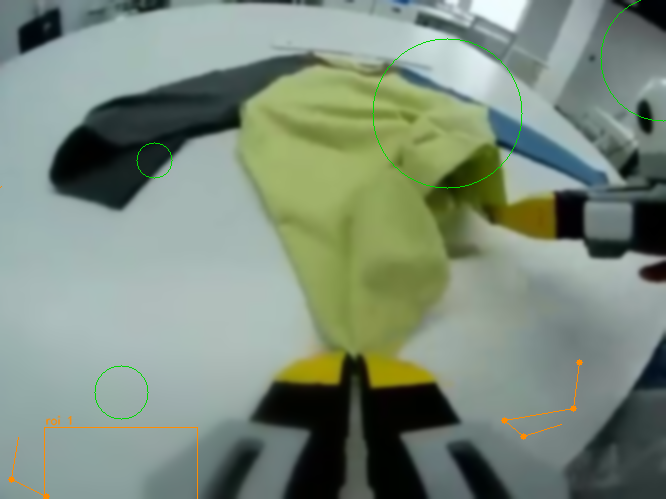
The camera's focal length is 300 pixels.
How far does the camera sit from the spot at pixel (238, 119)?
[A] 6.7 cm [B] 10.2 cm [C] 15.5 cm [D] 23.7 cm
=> [D]
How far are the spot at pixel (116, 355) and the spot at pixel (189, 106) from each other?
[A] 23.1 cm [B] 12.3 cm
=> [A]
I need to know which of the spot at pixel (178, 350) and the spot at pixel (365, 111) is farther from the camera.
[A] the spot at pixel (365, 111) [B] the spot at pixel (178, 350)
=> [A]
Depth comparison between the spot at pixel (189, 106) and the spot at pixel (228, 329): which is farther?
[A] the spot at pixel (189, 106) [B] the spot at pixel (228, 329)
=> [A]
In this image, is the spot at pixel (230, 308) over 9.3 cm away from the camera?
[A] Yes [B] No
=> [A]
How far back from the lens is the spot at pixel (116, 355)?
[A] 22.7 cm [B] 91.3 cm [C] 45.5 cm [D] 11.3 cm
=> [D]
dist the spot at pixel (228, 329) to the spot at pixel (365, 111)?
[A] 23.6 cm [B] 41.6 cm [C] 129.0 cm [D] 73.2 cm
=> [A]
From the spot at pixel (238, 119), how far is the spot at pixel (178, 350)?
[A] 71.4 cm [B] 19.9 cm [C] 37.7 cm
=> [B]
